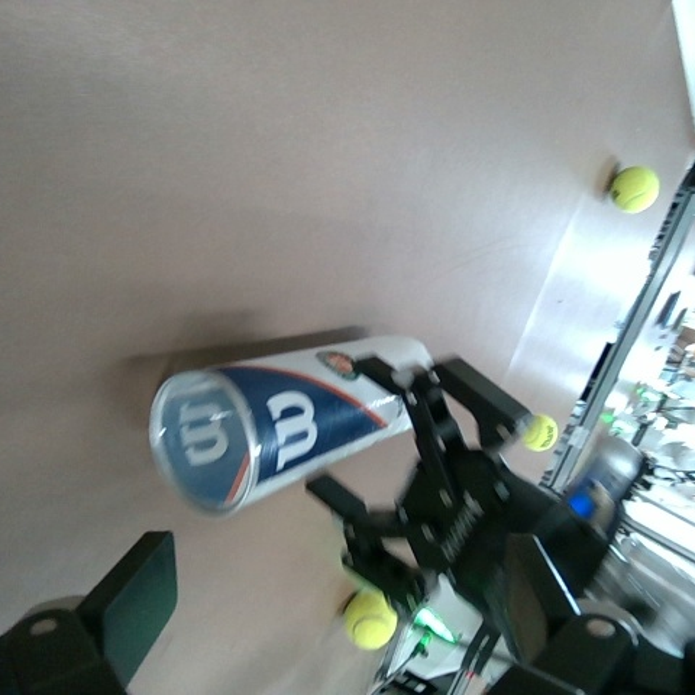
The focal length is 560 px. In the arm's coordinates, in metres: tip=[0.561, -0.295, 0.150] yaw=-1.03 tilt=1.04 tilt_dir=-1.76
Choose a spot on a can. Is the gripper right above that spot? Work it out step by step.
Can: pixel (241, 430)
Going straight down, the gripper lands at: (52, 352)
Gap right in the image ≈ 0.043 m
Gap up in the image ≈ -0.048 m
Image right, in the arm's axes = (cos(yaw), sin(yaw)) = (cos(-1.03), sin(-1.03)) = (0.515, -0.857)
Image up, in the arm's axes = (-sin(yaw), cos(yaw)) = (0.857, 0.515)
Move = gap right × image right + gap up × image up = 0.043 × (0.515, -0.857) + (-0.048) × (0.857, 0.515) = (-0.019, -0.062) m
Goal = tip + move = (0.561, -0.295) + (-0.019, -0.062) = (0.542, -0.357) m
Distance to move = √((-0.019)² + (-0.062)²) = 0.065 m
Lined up (within 0.02 m)? 0.065 ≥ 0.02, so no
